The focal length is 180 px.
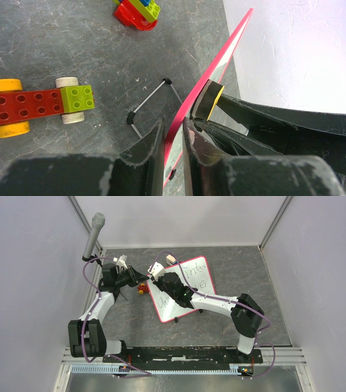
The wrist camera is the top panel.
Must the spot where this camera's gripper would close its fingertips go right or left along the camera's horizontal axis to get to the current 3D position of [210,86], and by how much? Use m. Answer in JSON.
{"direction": "right", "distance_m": 0.035}

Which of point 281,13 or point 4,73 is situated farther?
point 281,13

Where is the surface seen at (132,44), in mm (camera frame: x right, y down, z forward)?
(-88, -110, 359)

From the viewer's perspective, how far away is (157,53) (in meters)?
0.414

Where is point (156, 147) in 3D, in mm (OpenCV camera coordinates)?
(-10, 23, 85)

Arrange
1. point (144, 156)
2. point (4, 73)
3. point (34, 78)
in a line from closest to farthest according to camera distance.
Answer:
point (144, 156) < point (4, 73) < point (34, 78)

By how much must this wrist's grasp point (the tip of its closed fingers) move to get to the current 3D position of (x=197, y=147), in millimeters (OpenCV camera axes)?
(12, 5, -65)

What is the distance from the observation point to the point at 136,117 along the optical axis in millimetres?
349

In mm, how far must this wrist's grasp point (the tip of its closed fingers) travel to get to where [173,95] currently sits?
300

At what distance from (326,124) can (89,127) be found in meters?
0.294

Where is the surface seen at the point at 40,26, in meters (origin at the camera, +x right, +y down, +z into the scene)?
(-0.183, -0.099, 0.237)

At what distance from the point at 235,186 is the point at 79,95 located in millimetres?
234

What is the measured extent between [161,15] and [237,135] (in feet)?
1.249

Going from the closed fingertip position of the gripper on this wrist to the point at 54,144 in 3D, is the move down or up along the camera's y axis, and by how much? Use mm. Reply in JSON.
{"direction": "down", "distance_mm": 43}

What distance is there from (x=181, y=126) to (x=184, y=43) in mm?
407

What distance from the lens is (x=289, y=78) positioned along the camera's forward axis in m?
0.744

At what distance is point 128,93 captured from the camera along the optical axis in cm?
34.2

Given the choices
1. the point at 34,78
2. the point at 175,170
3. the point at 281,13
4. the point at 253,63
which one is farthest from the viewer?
the point at 253,63

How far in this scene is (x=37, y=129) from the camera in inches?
8.81

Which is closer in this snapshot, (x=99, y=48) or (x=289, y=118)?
(x=289, y=118)

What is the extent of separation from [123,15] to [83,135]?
22.0cm

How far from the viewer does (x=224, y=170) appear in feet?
0.109

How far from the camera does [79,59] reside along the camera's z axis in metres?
0.273

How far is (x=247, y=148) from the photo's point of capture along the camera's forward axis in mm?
153

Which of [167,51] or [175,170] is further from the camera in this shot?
[167,51]

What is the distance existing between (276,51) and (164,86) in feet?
1.935

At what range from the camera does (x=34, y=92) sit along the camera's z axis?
0.661 ft
